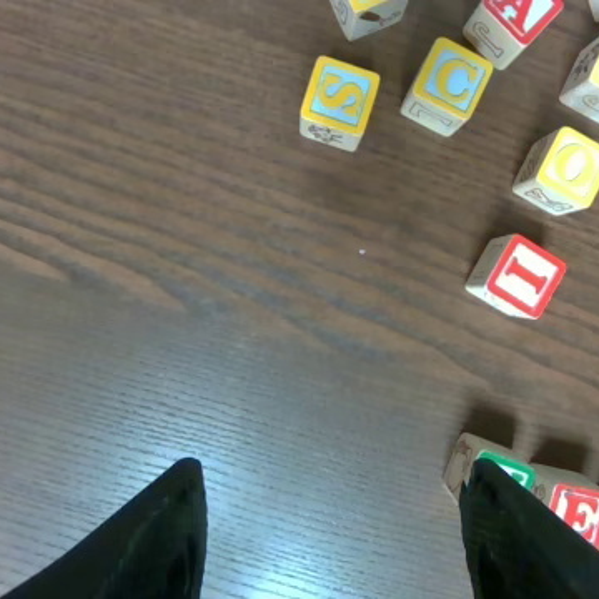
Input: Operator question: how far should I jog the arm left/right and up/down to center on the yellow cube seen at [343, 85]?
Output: 0.6cm to the right, 5.2cm up
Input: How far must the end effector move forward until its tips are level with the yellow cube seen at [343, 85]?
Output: around 18.9cm
